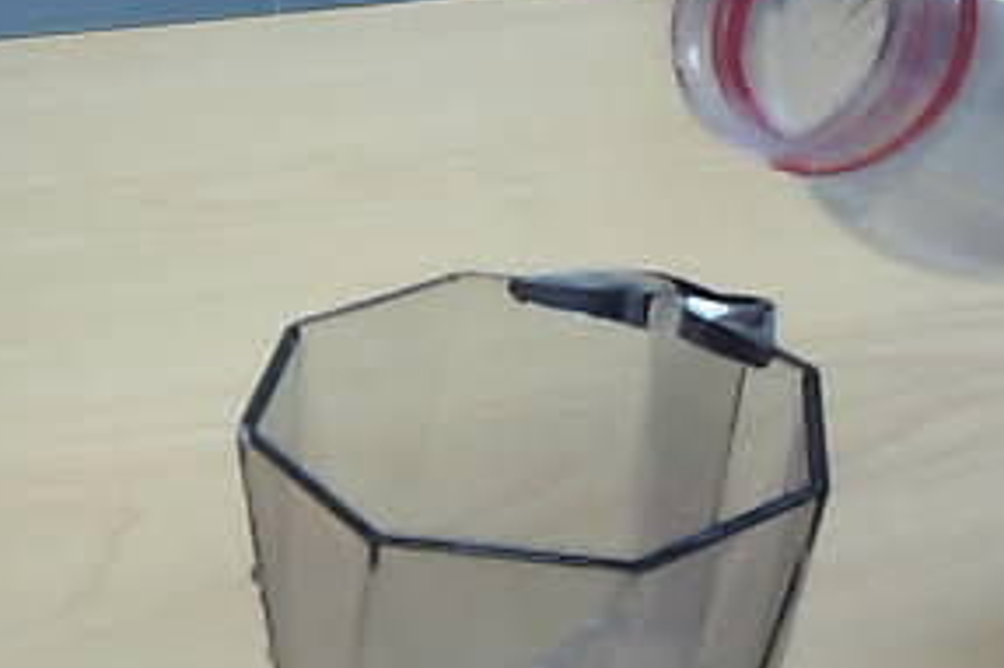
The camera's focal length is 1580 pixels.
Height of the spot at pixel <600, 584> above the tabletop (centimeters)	9.8
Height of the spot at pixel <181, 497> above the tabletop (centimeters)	0.0
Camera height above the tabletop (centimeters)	21.2
